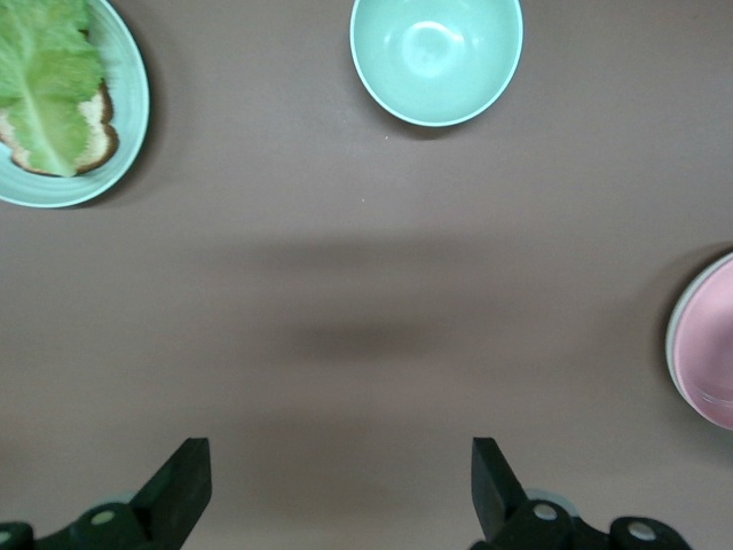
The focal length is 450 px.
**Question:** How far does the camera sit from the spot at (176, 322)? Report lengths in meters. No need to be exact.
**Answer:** 0.44

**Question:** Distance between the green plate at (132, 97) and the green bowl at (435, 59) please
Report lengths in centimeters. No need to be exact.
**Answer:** 27

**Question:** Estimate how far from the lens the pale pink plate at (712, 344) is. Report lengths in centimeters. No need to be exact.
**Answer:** 45

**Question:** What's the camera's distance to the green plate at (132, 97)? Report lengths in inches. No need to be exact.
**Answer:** 15

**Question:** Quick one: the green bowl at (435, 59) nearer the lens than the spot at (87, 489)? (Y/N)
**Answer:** Y

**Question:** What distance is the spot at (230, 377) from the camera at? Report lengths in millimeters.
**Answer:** 455

